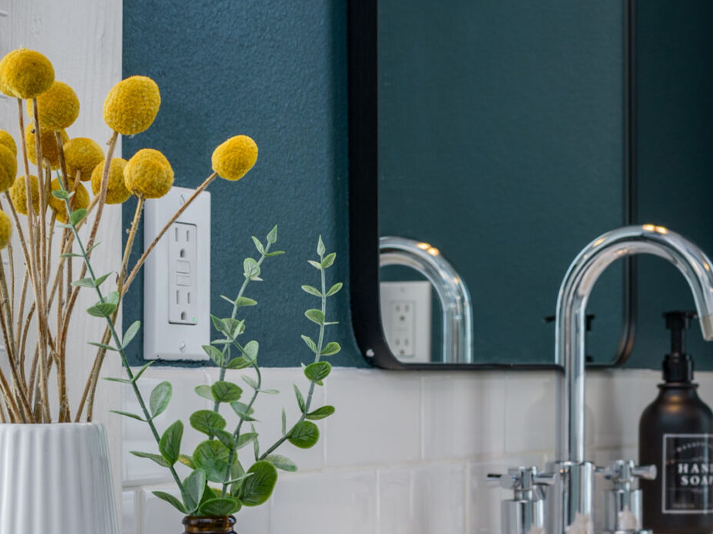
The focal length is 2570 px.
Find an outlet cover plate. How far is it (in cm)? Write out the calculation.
Pixel: (175, 279)
Edge pixels: (173, 358), (177, 187)
Apparent size = √((177 − 173)² + (358 − 187)²) = 171 px
Real size ≈ 10.7 cm
Depth = focal length × real size / apparent size = 2570 × 10.7 / 171 = 160.8 cm
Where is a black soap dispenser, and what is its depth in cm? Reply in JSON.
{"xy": [679, 447], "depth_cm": 216.4}
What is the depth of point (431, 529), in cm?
189.8
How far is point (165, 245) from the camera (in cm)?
159.6
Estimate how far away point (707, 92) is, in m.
2.51
